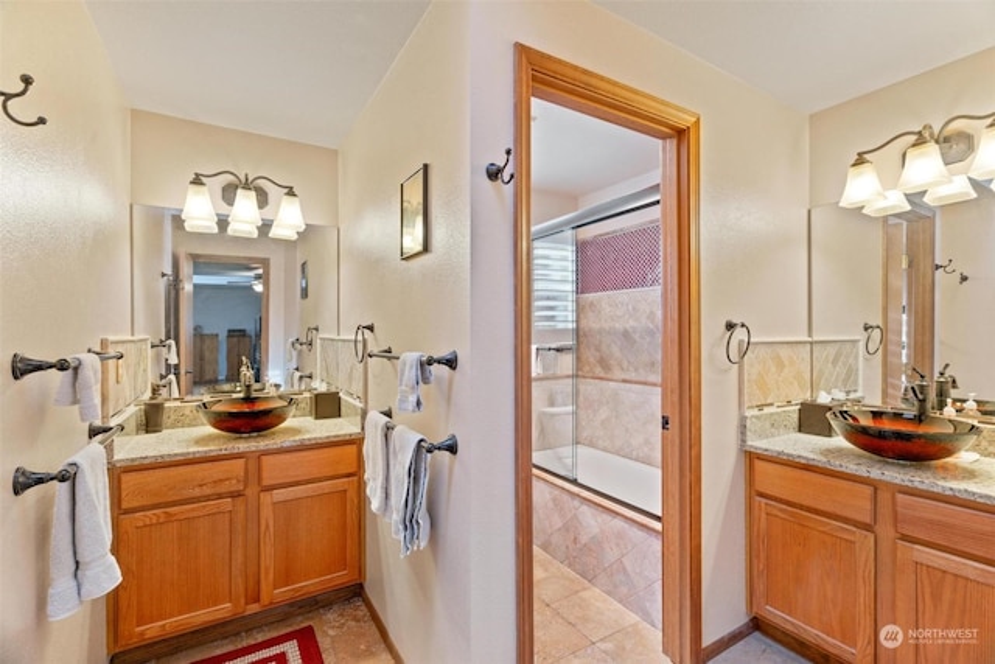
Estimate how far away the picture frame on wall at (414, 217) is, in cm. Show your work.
Opposite edges: (414, 171), (414, 257)
True span ≈ 31.5 cm
Apparent span = 257 - 171 = 86 px
Focal length ≈ 450 px
Depth = focal length × true span / apparent span = 450 × 31.5 / 86 = 164.8 cm
